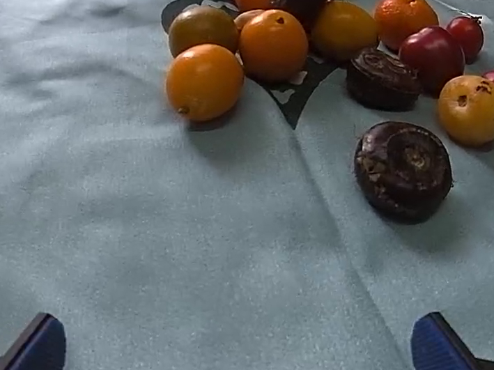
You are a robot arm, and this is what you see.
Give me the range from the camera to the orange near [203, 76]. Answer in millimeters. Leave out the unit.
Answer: 184
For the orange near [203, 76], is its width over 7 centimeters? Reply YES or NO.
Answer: NO
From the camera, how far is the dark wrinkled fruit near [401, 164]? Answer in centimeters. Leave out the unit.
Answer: 16.1
